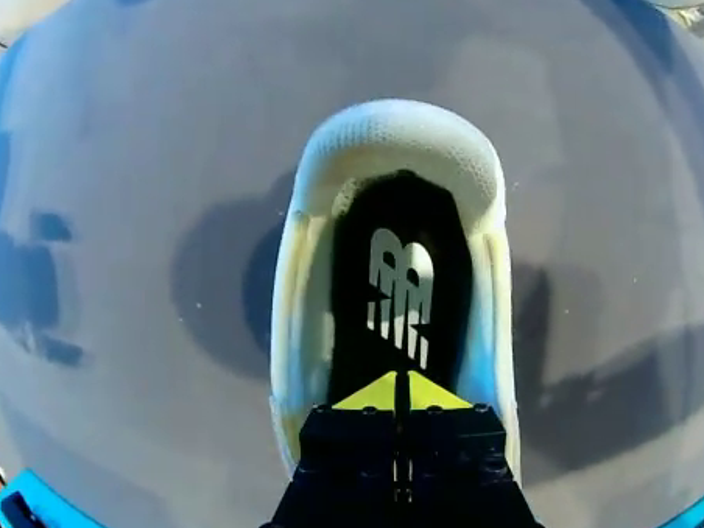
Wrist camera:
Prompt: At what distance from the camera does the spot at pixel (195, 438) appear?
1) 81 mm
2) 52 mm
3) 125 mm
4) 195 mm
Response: 4)

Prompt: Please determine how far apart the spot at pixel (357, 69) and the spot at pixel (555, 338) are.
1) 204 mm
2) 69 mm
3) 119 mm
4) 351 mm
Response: 1)

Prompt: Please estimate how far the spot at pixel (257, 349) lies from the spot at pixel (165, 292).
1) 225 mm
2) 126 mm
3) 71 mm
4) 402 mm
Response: 3)

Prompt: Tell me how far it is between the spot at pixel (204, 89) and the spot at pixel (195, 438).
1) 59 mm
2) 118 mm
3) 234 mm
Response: 3)

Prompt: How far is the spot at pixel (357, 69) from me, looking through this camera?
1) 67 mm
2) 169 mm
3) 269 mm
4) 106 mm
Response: 2)

